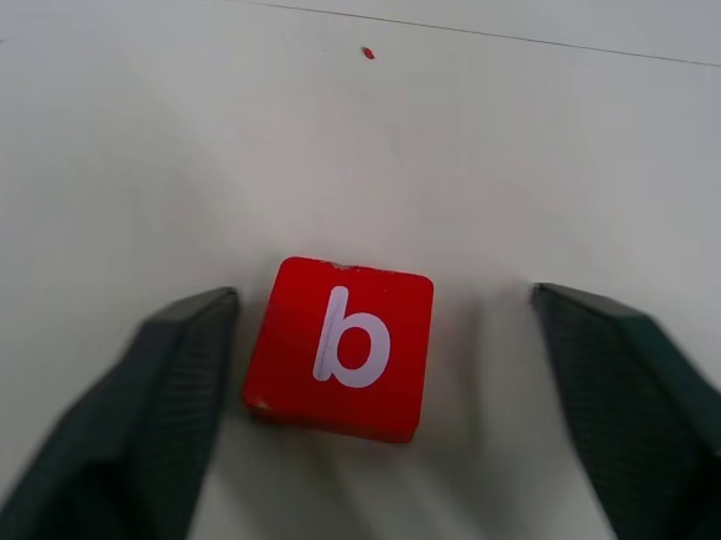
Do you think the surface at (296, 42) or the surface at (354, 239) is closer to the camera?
the surface at (354, 239)
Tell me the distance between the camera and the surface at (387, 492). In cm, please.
9.3 cm
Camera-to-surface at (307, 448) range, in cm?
9.7 cm
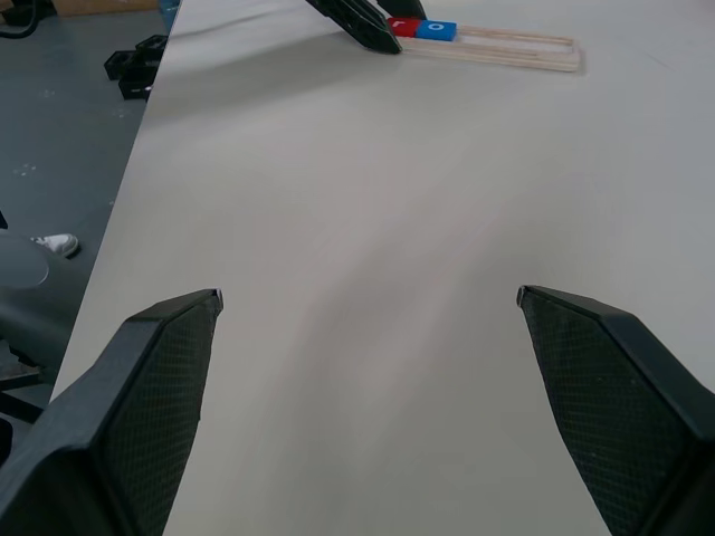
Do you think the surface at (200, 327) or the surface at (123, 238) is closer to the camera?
the surface at (200, 327)
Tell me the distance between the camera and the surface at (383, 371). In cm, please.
15.6 cm
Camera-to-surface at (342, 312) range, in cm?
17.6 cm
